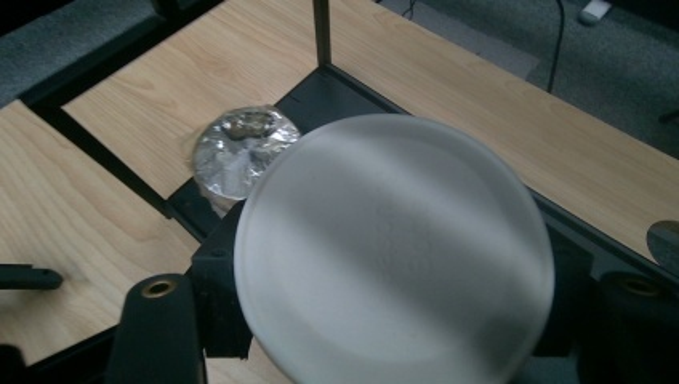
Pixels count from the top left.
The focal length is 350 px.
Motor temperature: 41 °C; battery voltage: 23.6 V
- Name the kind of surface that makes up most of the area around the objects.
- Light wood-grain panels
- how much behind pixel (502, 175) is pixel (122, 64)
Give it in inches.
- About 4.8in.
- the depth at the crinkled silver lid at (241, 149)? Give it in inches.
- About 7.0in.
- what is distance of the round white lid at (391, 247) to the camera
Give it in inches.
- About 2.7in.
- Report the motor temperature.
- The motor temperature is 41 °C.
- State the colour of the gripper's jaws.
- The gripper's jaws are black.
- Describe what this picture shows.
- A black gripper holds a round white object, with a crinkled, shiny silver item behind it among light wood panels and black framing.
